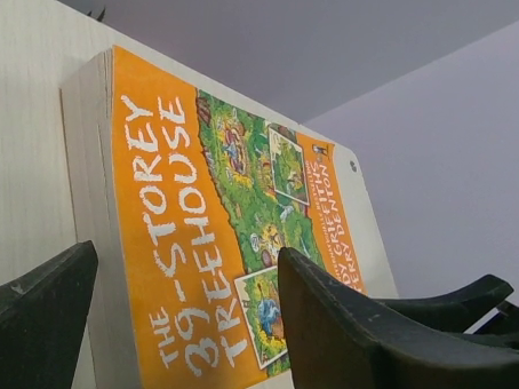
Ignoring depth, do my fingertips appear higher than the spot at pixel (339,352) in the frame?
yes
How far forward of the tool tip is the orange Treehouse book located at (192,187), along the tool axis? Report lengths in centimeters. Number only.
4.0
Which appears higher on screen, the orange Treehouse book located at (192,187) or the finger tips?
the orange Treehouse book located at (192,187)
